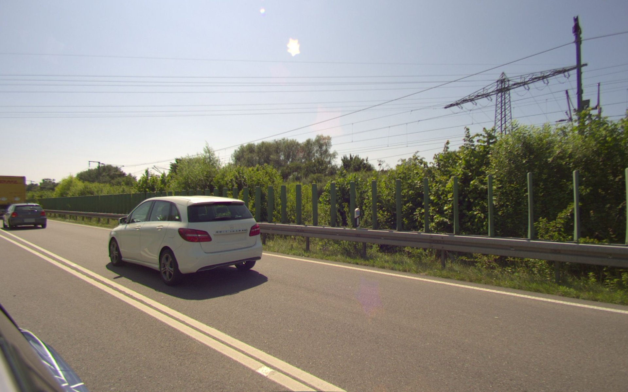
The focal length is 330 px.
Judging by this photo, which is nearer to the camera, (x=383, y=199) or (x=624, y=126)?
(x=624, y=126)

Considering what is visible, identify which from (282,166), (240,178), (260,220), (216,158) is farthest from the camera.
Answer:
(282,166)

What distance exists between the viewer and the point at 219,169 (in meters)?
20.7

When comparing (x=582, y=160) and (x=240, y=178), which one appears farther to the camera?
(x=240, y=178)

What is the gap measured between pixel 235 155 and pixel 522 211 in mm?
73757

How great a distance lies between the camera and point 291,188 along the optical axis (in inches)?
640

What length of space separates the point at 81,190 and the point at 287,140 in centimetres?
4377

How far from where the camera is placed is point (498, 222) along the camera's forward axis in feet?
28.1

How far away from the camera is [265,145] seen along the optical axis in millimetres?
70243

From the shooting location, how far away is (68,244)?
38.1ft

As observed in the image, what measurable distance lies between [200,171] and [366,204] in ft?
38.0

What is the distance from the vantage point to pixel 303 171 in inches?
2092

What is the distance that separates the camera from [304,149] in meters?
68.1

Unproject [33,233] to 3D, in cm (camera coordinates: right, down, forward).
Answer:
(-1397, 190, 1655)

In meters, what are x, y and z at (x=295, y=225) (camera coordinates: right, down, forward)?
(-0.23, 0.49, 5.34)

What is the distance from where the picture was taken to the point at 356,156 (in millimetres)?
51298

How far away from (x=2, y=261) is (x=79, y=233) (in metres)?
8.52

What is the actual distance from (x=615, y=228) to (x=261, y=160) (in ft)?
227

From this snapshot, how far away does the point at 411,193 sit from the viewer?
1136 centimetres

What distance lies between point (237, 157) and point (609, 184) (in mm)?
75365

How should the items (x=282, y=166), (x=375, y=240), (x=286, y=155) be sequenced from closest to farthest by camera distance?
(x=375, y=240) < (x=282, y=166) < (x=286, y=155)

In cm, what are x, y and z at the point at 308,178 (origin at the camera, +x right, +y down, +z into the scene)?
(-9, -237, 4929)

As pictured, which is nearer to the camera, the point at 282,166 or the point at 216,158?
the point at 216,158
